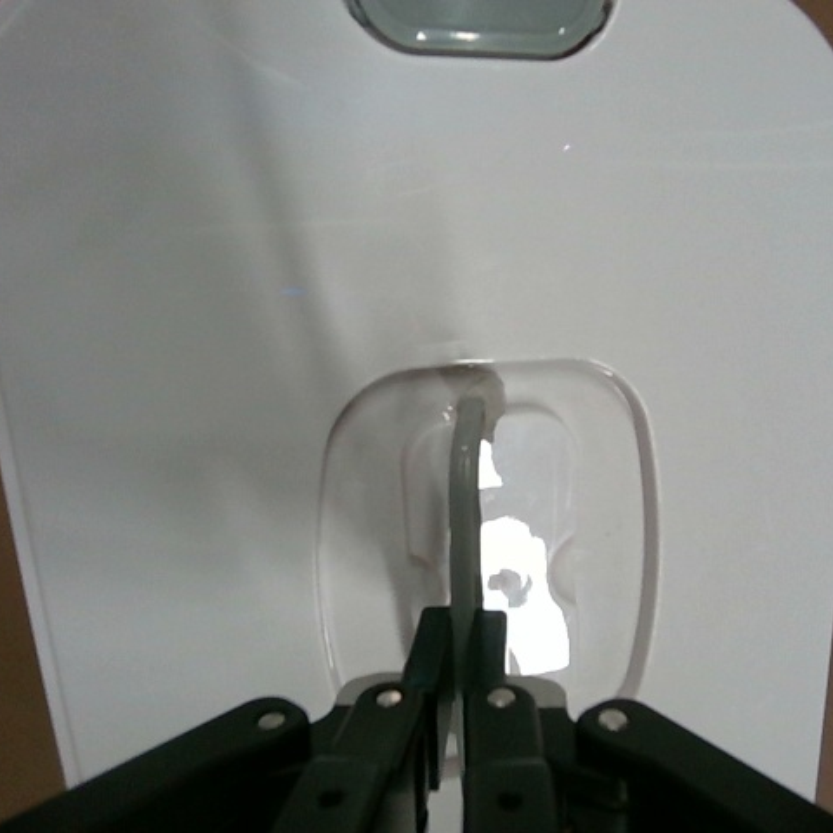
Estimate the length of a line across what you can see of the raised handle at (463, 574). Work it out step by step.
True span ≈ 7.7 cm
Edges: (462, 691), (467, 396)
Apparent span = √((467 - 462)² + (691 - 396)²) = 295 px
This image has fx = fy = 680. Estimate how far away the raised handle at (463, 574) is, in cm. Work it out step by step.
Distance from the camera = focal length · true span / apparent span = 680 · 7.7 / 295 = 17.7 cm
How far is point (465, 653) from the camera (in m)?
0.15
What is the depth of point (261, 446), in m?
0.19
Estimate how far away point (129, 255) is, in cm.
17.3
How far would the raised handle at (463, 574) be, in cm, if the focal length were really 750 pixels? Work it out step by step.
Distance from the camera = focal length · true span / apparent span = 750 · 7.7 / 295 = 19.6 cm
